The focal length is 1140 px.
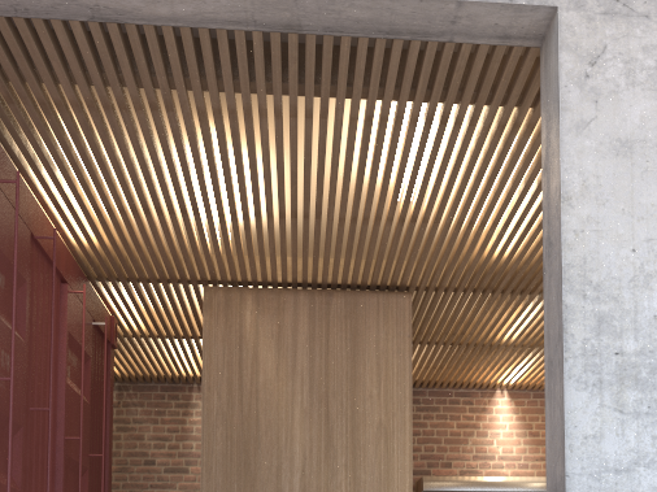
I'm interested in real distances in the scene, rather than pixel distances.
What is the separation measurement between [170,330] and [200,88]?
4.82m

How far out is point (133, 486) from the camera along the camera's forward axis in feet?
38.6

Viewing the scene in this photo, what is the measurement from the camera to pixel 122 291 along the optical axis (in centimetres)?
879

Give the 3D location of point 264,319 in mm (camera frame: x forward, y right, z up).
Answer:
(8244, -456, -524)

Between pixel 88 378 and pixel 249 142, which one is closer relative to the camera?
pixel 249 142

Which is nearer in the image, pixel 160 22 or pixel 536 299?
pixel 160 22

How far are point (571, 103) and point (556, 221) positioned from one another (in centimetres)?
45

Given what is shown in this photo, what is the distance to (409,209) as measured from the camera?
298 inches

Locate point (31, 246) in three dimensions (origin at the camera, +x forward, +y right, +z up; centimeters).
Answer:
(664, -163, -2)

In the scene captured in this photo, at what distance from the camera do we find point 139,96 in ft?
18.3

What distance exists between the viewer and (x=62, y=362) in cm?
724

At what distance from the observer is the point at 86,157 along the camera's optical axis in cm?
627

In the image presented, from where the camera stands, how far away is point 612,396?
418cm

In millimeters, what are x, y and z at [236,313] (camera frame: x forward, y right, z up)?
(8250, -647, -480)

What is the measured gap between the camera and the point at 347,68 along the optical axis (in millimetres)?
5208

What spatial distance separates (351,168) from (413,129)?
1.97 feet

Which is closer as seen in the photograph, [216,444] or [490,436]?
[216,444]

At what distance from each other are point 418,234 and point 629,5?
284 cm

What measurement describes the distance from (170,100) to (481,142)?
1519 mm

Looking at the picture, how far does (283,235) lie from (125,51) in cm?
241

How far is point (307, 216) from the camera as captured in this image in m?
7.03

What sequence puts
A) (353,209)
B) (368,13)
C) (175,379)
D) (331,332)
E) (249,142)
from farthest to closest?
(175,379)
(331,332)
(353,209)
(249,142)
(368,13)

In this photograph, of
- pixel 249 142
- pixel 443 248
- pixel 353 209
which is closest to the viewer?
pixel 249 142
